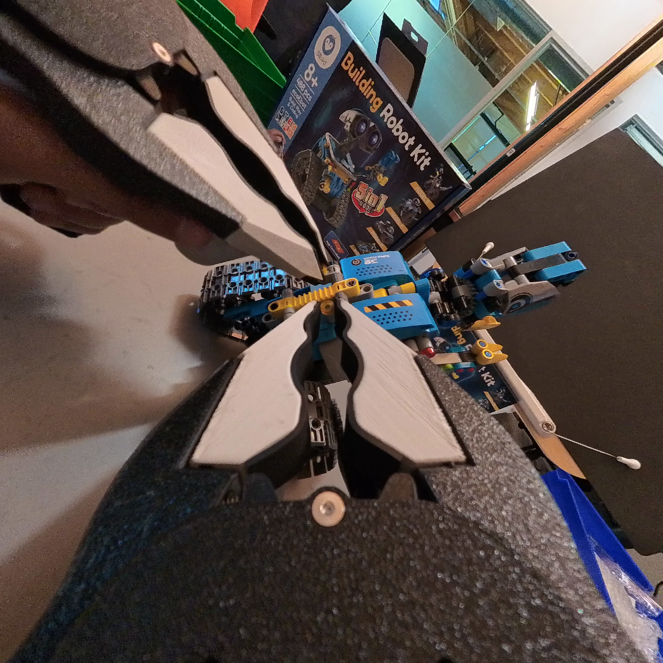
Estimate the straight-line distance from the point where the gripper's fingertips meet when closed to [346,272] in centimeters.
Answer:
3.6

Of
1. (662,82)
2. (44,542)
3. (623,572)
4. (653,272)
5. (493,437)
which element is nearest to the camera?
(493,437)

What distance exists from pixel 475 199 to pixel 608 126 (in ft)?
5.745

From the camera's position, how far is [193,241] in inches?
4.96

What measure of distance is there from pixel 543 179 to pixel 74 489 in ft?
1.889

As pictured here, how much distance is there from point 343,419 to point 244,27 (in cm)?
78.9

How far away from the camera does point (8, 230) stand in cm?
17.4

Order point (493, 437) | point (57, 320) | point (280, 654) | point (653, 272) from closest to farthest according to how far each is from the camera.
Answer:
1. point (280, 654)
2. point (493, 437)
3. point (57, 320)
4. point (653, 272)

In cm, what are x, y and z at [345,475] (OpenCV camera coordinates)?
(1.2, 13.0, 25.1)

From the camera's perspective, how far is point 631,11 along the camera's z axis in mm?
2390

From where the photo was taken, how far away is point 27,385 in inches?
5.63

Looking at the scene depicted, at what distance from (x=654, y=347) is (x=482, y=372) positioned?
182 mm

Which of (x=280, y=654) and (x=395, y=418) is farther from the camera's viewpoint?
(x=395, y=418)

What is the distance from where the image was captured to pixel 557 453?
0.329 meters

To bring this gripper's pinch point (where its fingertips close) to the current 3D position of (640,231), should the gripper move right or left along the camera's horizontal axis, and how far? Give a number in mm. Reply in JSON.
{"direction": "right", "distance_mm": 384}

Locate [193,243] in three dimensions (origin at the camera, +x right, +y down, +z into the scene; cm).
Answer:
(-6.3, -4.0, 12.7)

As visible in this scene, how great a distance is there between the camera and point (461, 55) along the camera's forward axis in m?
3.244

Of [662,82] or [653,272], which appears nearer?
[653,272]

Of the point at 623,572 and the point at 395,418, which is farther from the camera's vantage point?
the point at 623,572

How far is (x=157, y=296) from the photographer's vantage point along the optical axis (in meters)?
0.221

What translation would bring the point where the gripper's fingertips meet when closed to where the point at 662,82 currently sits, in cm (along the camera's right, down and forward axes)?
(289.2, -215.9, 227.5)

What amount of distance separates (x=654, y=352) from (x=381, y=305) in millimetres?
377

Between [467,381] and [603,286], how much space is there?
20.0cm

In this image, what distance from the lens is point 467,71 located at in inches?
126.62

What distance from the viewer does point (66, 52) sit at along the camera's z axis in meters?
0.076

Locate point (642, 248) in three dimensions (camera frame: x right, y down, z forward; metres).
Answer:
(0.381, -0.102, 0.342)

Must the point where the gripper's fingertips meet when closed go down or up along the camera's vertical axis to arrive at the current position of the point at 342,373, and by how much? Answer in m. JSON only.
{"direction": "down", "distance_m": 0.040}
